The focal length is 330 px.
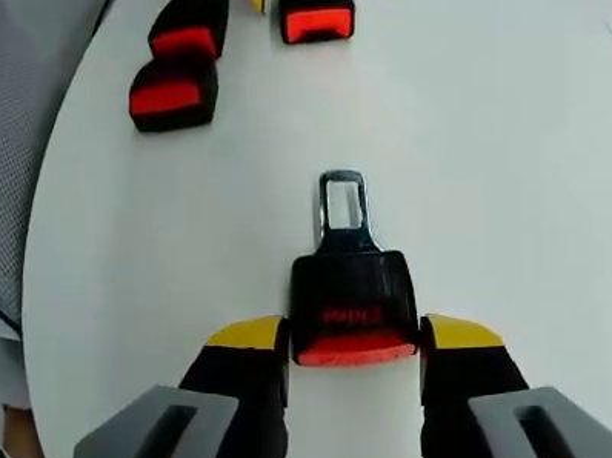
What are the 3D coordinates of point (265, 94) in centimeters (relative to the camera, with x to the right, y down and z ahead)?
(-2.6, -8.1, 18.7)

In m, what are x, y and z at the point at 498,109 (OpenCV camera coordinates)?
(0.129, -0.077, 0.180)

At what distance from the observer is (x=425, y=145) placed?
0.562 ft

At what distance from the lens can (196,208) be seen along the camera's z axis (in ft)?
0.534

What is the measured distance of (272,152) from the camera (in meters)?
0.172

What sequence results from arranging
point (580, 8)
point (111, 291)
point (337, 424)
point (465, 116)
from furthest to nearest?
1. point (580, 8)
2. point (465, 116)
3. point (111, 291)
4. point (337, 424)

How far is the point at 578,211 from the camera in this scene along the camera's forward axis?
15.4cm

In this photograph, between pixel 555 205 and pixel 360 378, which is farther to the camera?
pixel 555 205

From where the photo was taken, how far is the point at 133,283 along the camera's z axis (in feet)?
0.491

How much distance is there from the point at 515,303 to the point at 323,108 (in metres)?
0.153

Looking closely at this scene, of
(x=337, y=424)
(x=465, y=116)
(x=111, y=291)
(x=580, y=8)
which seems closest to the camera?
(x=337, y=424)

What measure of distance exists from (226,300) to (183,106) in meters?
0.104

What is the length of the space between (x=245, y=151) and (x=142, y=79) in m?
0.076

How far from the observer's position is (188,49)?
0.176 metres

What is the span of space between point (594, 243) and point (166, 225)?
25.3 cm

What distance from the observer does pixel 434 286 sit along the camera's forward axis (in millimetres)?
146

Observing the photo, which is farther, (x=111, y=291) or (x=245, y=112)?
(x=245, y=112)

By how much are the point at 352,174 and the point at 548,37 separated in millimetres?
268

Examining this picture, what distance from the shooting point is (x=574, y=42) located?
0.213m

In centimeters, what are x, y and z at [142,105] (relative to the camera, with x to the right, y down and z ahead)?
(-9.4, -6.5, 15.8)

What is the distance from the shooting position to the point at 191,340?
0.141m

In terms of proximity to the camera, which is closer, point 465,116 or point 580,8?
point 465,116

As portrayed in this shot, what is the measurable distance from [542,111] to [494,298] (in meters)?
0.148
